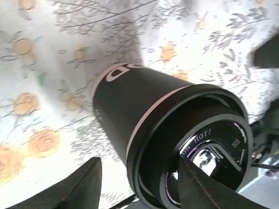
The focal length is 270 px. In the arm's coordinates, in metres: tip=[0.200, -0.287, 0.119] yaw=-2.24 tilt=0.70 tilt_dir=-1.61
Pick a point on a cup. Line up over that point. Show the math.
Cup: pixel (160, 123)
Going straight down, the gripper lands at: (140, 159)
Offset right in the picture: about 0.010 m
Offset up in the picture: about 0.021 m
Picture right, in the arm's axes = (cos(yaw), sin(yaw)) = (cos(-2.24), sin(-2.24)) = (-0.620, -0.784)
Picture up, in the arm's axes = (-sin(yaw), cos(yaw)) = (0.784, -0.620)
Move = offset right * picture right + offset up * picture up = 0.010 * (-0.620, -0.784) + 0.021 * (0.784, -0.620) = (0.010, -0.021) m
Target = tip + move = (0.200, -0.287) + (0.010, -0.021) = (0.210, -0.308) m
Length of the move = sqrt(0.010^2 + (-0.021)^2) = 0.023 m
Lined up already (within 0.02 m)? 0.023 >= 0.02, so no
